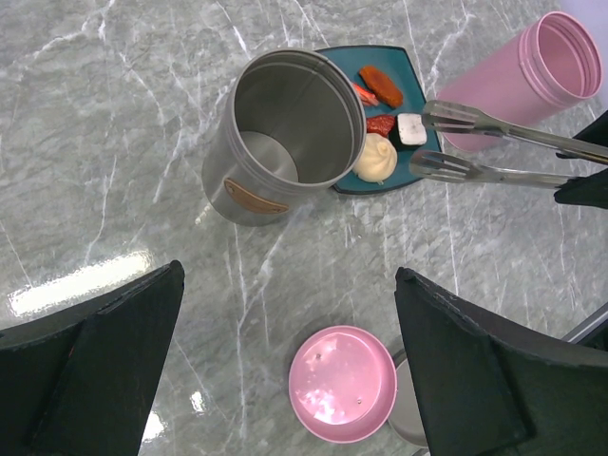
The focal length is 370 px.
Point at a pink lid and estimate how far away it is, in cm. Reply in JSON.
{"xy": [343, 375], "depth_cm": 39.5}
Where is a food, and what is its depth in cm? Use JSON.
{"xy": [378, 83], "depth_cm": 46.5}
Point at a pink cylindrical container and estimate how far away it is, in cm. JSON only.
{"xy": [501, 81], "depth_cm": 42.2}
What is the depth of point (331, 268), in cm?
42.3
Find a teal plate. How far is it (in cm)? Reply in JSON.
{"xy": [391, 59], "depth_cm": 49.2}
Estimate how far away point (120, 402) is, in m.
0.101
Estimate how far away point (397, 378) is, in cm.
42.1
